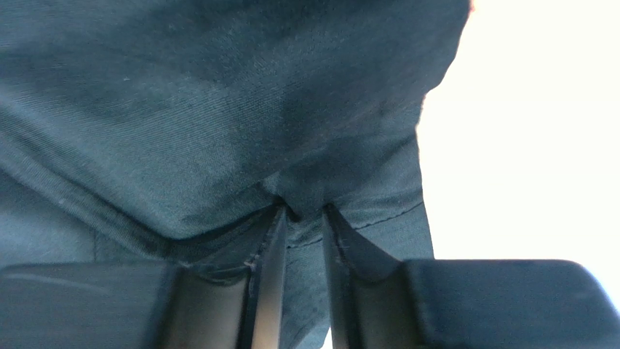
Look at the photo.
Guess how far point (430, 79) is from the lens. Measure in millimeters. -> 117 millimeters
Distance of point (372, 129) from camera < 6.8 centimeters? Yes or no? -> no
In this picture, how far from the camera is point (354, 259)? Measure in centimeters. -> 8.0 centimeters
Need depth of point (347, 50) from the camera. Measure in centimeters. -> 9.7 centimeters
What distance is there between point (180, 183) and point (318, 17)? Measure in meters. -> 0.073 meters
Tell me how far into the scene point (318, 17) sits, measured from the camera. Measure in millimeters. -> 91 millimeters
